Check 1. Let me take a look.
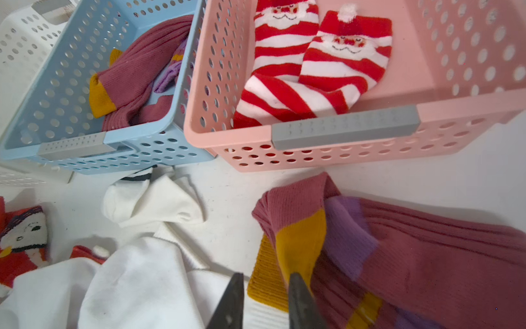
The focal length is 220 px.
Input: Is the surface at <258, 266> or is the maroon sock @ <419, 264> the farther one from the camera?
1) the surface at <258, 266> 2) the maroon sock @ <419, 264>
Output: 1) the surface at <258, 266>
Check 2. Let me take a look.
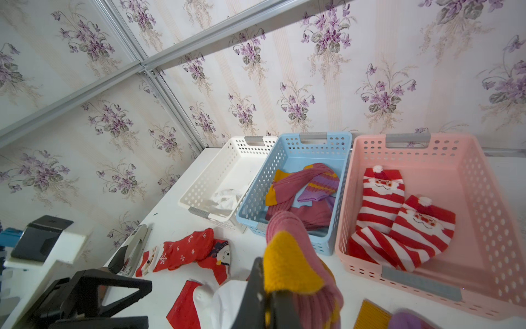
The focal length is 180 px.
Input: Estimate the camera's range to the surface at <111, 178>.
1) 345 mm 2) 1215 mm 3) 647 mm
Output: 3) 647 mm
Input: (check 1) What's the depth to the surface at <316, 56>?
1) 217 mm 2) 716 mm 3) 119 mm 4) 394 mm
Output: 1) 217 mm
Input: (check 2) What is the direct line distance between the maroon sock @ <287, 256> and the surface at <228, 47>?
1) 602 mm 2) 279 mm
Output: 1) 602 mm
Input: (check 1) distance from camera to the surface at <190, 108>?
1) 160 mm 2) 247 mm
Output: 1) 160 mm
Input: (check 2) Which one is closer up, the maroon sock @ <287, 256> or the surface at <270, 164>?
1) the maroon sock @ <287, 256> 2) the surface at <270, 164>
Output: 1) the maroon sock @ <287, 256>
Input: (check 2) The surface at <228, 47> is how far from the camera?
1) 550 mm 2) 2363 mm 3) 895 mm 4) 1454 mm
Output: 1) 550 mm
